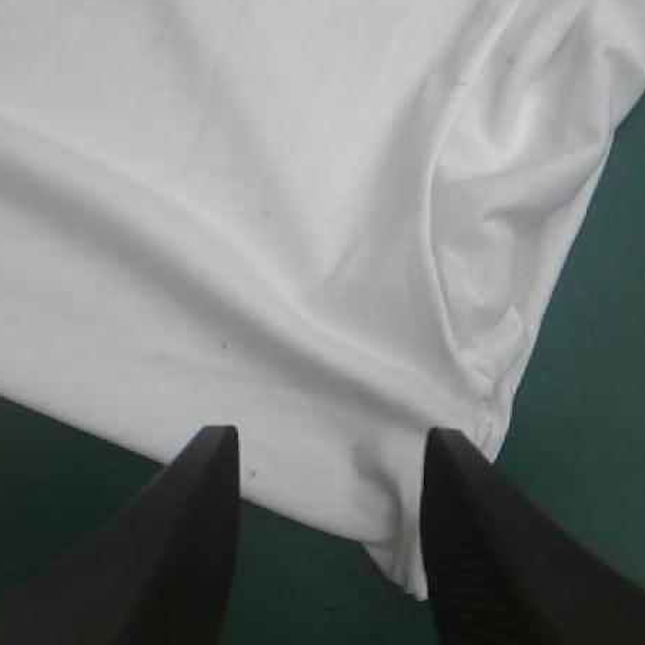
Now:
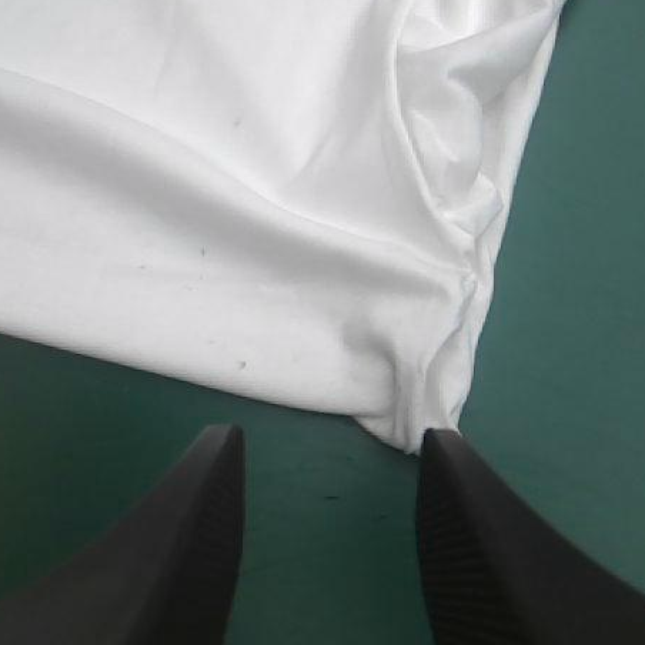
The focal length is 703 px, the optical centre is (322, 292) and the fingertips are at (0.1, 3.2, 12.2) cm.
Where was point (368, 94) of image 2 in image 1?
[402, 211]
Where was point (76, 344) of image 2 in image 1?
[97, 427]
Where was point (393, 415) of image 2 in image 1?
[394, 549]
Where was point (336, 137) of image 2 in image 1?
[364, 250]
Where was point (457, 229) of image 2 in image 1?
[477, 373]
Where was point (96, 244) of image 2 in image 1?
[120, 325]
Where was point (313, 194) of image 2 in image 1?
[336, 307]
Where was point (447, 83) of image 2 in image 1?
[482, 224]
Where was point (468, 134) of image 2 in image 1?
[499, 278]
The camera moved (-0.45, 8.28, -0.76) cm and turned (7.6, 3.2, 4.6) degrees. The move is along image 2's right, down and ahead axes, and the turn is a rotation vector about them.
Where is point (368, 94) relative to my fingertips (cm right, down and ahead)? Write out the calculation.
In image 1: (402, 211)
Lens distortion: small
Corrected for the turn = (402, 211) rotated by (-7.6, -3.2, -4.6) degrees = (359, 300)
Shift in y = 300 - 94 = 206 px
Pixels from centre = 300 - 292 = 8 px
Depth = (focal length * move down - pixels from centre * move ahead) / shift = (703 * 8.28 - 8 * (-0.76)) / 206 = (5820.84 - (-6.08)) / 206 = 5826.92 / 206 = 28.3 cm
Right of the camera = (x - centre x) * depth / focal length = (368 - 322) * 28.3 / 703 = 1.9 cm
Down from the camera = (y - centre y) * depth / focal length = (94 - 292) * 28.3 / 703 = -8.0 cm
Offset = (right, down, depth) - fingertips = (1.9, -8.0, 28.3) - (0.1, 3.2, 12.2) = (1.8, -11.2, 16.1) cm
Between the fingers? no
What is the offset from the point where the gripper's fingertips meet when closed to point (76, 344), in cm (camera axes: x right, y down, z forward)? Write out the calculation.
In image 1: (97, 427)
Lens distortion: small
Corrected for the turn = (97, 427) rotated by (-7.6, -3.2, -4.6) degrees = (60, 551)
Shift in y = 551 - 344 = 207 px
Pixels from centre = 551 - 292 = 259 px
Depth = (focal length * move down - pixels from centre * move ahead) / shift = (703 * 8.28 - 259 * (-0.76)) / 207 = (5820.84 - (-196.84)) / 207 = 6017.68 / 207 = 29.1 cm
Right of the camera = (x - centre x) * depth / focal length = (76 - 322) * 29.1 / 703 = -10.2 cm
Down from the camera = (y - centre y) * depth / focal length = (344 - 292) * 29.1 / 703 = 2.2 cm
Offset = (right, down, depth) - fingertips = (-10.2, 2.2, 29.1) - (0.1, 3.2, 12.2) = (-10.3, -1.0, 16.9) cm
Between the fingers? no
